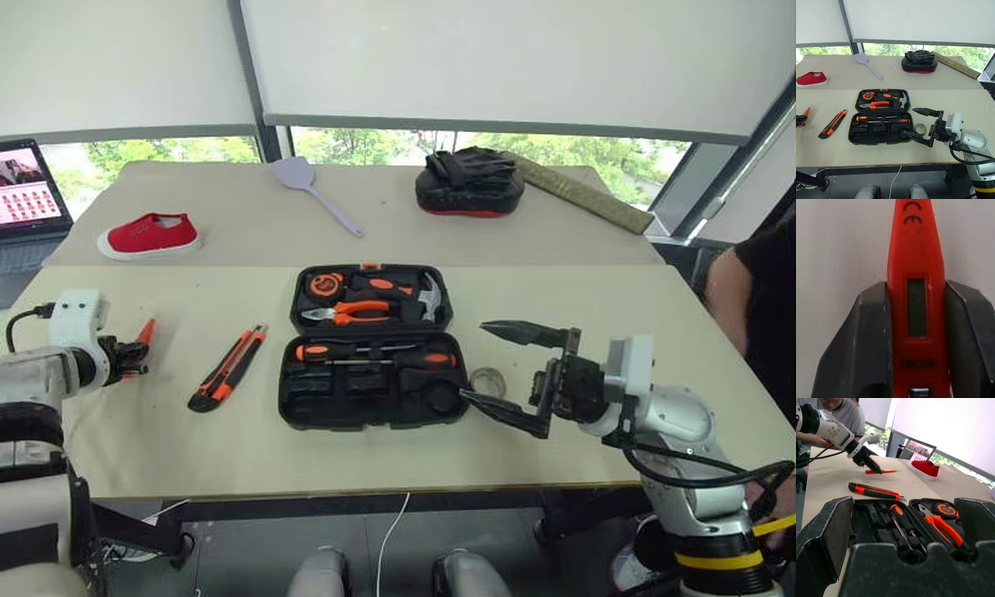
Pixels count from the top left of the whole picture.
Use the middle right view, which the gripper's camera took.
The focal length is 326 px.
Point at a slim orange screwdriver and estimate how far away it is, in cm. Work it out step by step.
Pixel: (913, 242)
Endpoints: (887, 282), (944, 278)
Apparent span = √((944 − 887)² + (282 − 278)²) = 57 px
Physical span ≈ 1.5 cm
Distance from the camera = focal length × physical span ÷ apparent span = 326 × 1.5 ÷ 57 = 8.6 cm
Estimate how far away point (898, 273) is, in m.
0.087
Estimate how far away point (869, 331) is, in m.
0.069
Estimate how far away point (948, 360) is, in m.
0.083
